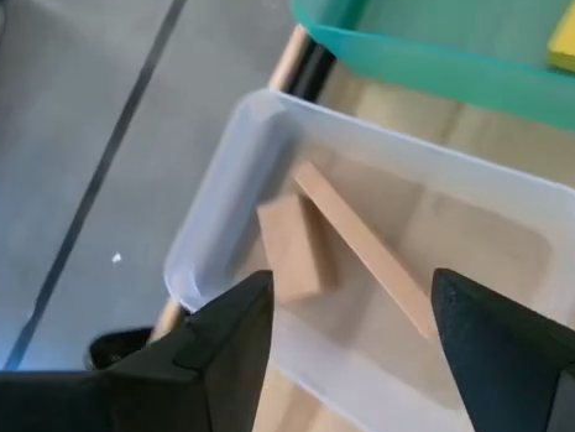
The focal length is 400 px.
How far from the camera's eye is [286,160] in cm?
27.4

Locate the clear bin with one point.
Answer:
(214, 206)

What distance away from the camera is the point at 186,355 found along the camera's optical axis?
63 millimetres

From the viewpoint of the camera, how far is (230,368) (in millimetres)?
71

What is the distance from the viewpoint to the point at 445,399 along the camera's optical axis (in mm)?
209

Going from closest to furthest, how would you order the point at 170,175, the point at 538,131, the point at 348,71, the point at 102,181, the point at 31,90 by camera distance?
the point at 538,131
the point at 348,71
the point at 170,175
the point at 102,181
the point at 31,90

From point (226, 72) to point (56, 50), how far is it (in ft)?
3.456

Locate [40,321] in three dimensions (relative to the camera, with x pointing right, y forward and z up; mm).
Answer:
(-1007, 1711, -431)

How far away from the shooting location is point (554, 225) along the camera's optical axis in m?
0.199

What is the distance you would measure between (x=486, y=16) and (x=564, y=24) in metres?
0.047

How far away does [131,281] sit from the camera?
151.2cm

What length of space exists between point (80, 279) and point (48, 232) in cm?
30.4

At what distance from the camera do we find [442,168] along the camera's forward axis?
0.205 meters

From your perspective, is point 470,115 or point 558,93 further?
point 470,115

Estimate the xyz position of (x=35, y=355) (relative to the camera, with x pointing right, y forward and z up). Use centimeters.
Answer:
(-101.5, 169.0, -56.6)

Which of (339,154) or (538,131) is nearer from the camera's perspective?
(538,131)

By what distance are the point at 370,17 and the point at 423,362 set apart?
22.4cm

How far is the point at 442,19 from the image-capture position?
0.246 metres
